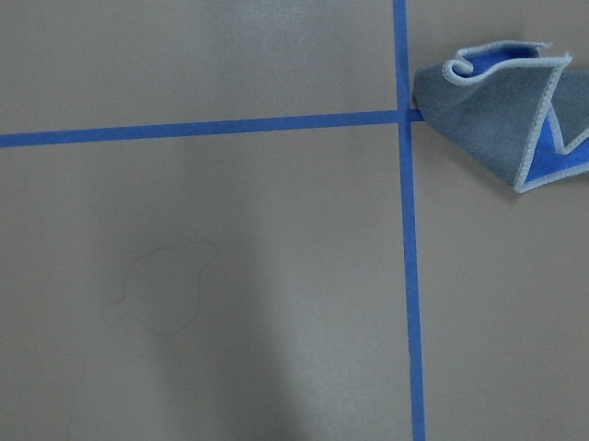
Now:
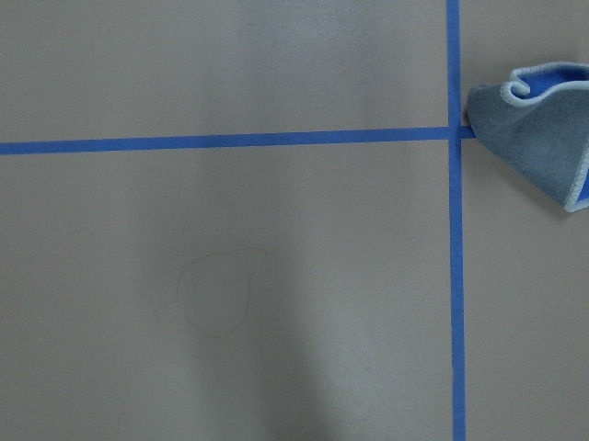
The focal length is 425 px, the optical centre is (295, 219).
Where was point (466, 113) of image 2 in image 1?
[413, 95]
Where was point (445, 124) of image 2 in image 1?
[394, 107]
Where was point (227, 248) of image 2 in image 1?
[175, 242]
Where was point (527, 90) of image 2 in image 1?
[470, 69]
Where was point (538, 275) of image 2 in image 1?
[491, 257]
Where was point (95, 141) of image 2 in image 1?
[30, 135]
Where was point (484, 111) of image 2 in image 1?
[429, 92]
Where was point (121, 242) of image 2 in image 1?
[63, 240]
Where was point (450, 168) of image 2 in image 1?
[400, 152]
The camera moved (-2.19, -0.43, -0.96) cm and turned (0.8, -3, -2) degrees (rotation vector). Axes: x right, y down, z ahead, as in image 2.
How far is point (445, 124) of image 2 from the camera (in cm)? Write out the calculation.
Same point in image 1: (394, 107)
Lens distortion: small
Without the rotation = (394, 107) rotated by (-0.8, 3, 2) degrees = (421, 116)
Shift in x = 421 - 445 = -24 px
Pixels from centre = 421 - 295 = 126 px
Depth = (focal length · move right - pixels from centre · move ahead) / shift = (425 · (-2.19) - 126 · (-0.96)) / (-24) = (-930.75 - (-120.96)) / (-24) = -809.79 / (-24) = 33.7 cm
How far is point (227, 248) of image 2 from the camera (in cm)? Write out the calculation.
Same point in image 1: (175, 242)
Lens distortion: small
Without the rotation = (175, 242) rotated by (-0.8, 3, 2) degrees = (198, 244)
Shift in x = 198 - 227 = -29 px
Pixels from centre = 198 - 295 = -97 px
Depth = (focal length · move right - pixels from centre · move ahead) / shift = (425 · (-2.19) - (-97) · (-0.96)) / (-29) = (-930.75 - 93.12) / (-29) = -1023.87 / (-29) = 35.3 cm
